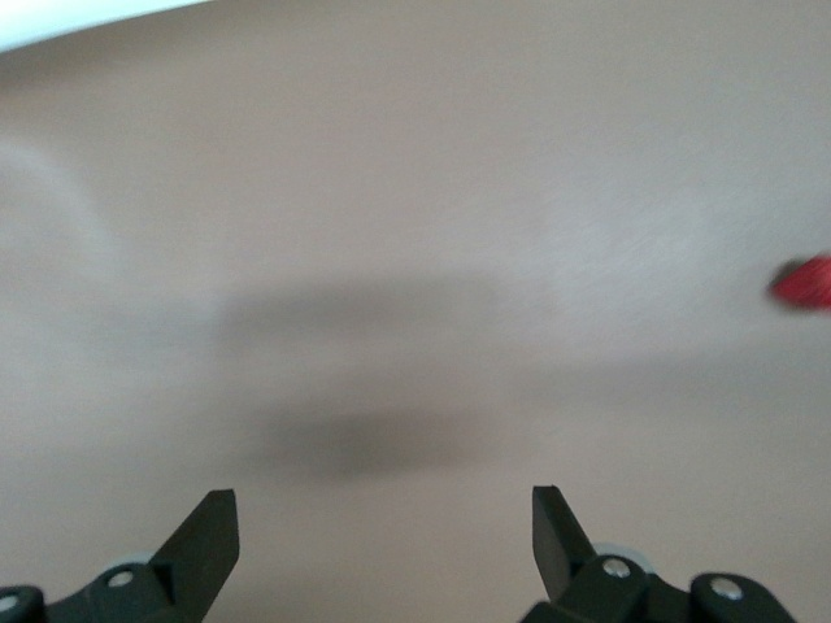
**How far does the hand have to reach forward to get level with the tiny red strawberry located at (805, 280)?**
10.3 cm

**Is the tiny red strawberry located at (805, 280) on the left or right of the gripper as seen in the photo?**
right

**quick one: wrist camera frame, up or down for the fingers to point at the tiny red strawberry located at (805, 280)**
up

